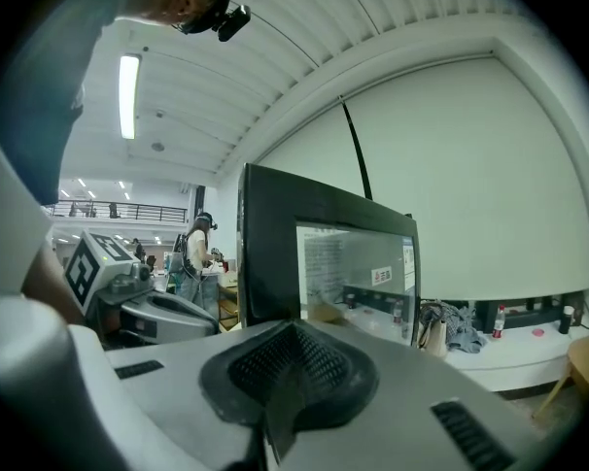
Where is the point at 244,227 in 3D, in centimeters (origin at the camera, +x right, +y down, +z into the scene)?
(-3.7, -0.6, 10.6)

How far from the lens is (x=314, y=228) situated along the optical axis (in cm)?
12.7

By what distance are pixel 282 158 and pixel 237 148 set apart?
3.058 feet

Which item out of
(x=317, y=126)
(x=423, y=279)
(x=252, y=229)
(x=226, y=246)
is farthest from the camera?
(x=226, y=246)

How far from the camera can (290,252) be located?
11.5 centimetres

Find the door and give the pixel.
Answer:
[326, 262]

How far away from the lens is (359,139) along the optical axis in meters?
1.098

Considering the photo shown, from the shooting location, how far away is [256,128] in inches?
69.21

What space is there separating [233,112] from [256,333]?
7.675 ft

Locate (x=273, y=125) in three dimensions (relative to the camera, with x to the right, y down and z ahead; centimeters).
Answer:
(-25.8, -135.2, 157.5)

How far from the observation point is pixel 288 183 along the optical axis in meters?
0.122

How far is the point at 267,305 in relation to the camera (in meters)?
0.103

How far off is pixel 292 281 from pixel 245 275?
1.42 inches

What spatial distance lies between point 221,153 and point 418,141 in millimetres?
2727

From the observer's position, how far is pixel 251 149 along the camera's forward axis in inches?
77.27

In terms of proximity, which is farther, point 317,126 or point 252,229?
point 317,126

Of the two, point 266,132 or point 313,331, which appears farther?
point 266,132

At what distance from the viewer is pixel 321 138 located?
4.468 ft
